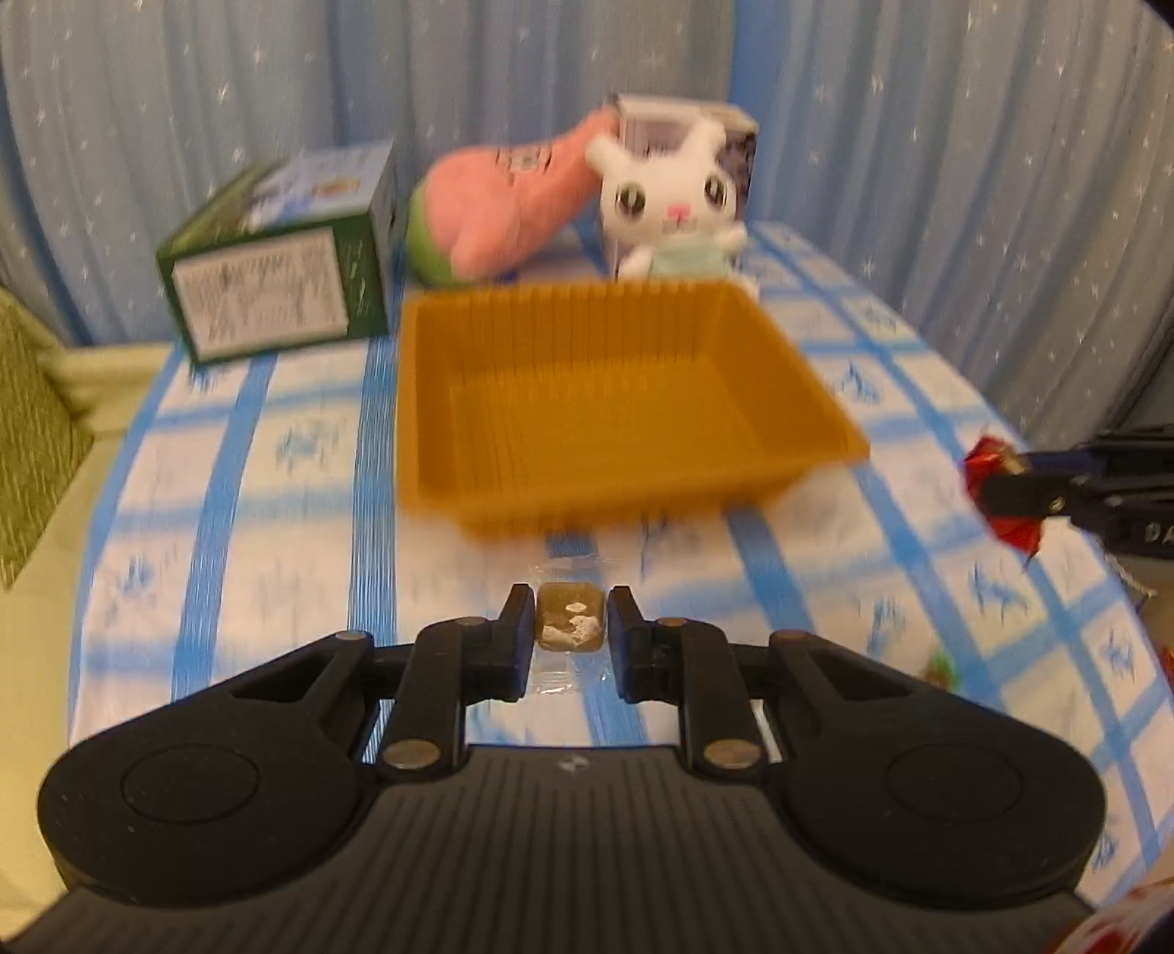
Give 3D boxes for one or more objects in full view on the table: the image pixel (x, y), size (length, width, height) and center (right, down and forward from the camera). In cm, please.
- orange plastic basket: [585, 405]; [26.7, 20.6, 6.9]; [1.7, -5.0, 36.1] cm

